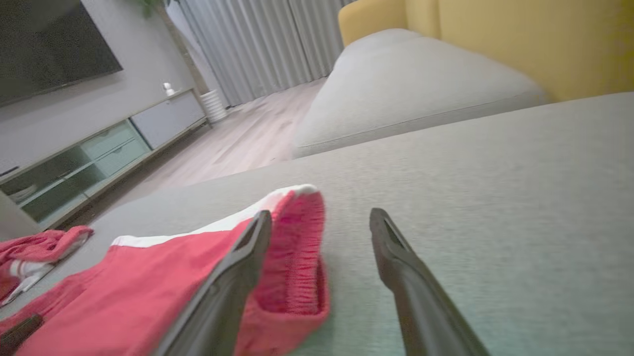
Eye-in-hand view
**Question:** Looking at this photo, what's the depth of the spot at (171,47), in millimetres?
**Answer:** 2965 mm

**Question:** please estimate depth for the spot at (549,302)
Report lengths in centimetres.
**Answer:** 12.6 cm

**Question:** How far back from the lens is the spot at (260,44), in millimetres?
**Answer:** 3352 mm

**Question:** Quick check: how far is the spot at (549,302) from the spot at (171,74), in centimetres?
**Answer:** 372.3 cm

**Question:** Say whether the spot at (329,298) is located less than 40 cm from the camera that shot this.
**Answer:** Yes

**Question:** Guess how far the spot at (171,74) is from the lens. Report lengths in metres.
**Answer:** 2.919 m

